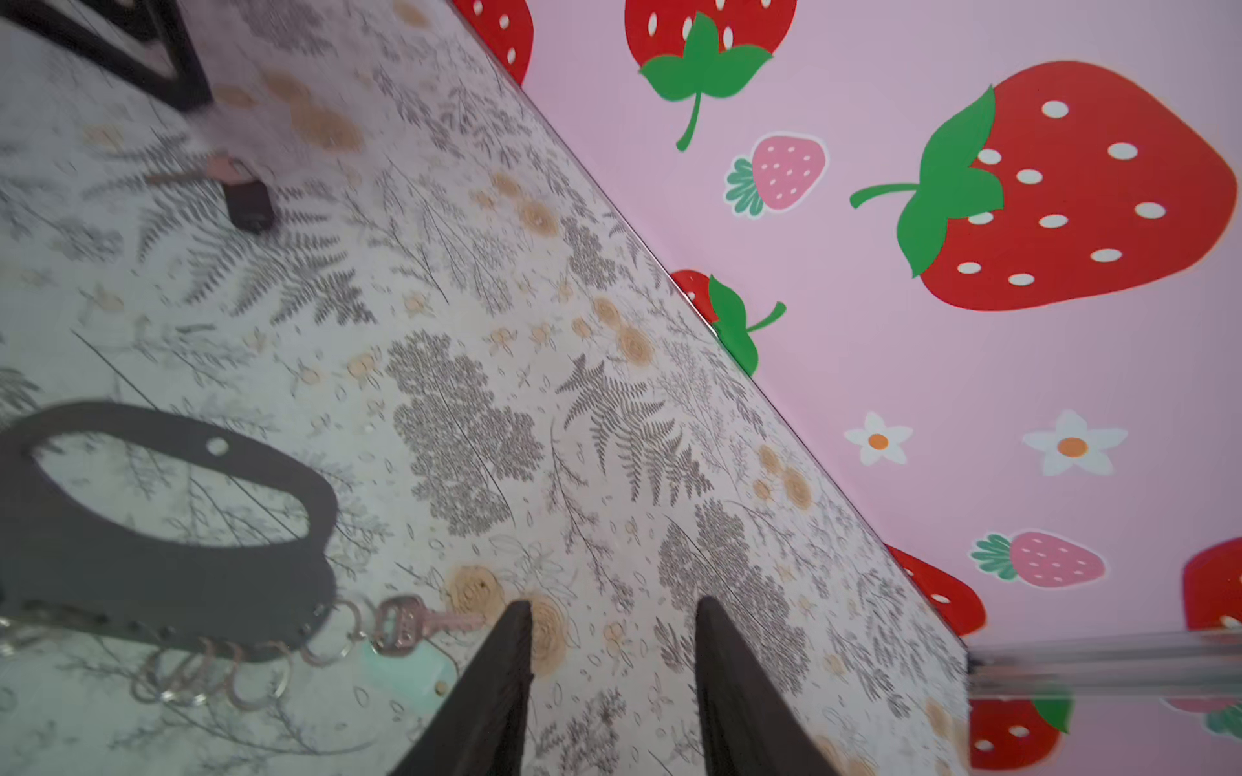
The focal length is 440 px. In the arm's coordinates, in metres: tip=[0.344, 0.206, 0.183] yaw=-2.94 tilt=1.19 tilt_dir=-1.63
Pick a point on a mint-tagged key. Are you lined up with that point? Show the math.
Mint-tagged key: pixel (396, 625)
Spot straight below the gripper: (419, 683)
Gap right in the picture ~ -0.016 m
Gap up in the picture ~ 0.022 m
Picture right, in the arm's axes = (cos(yaw), sin(yaw)) = (cos(-2.94), sin(-2.94)) = (-0.980, -0.200)
Picture up, in the arm's axes = (-sin(yaw), cos(yaw)) = (0.200, -0.980)
Move = gap right * picture right + gap up * picture up = -0.016 * (-0.980, -0.200) + 0.022 * (0.200, -0.980) = (0.020, -0.018) m
New position = tip + move = (0.344, 0.206) + (0.020, -0.018) = (0.364, 0.188) m
Distance to move = sqrt(0.020**2 + (-0.018)**2) = 0.027 m
Lined up (within 0.02 m)? 0.027 >= 0.02, so no
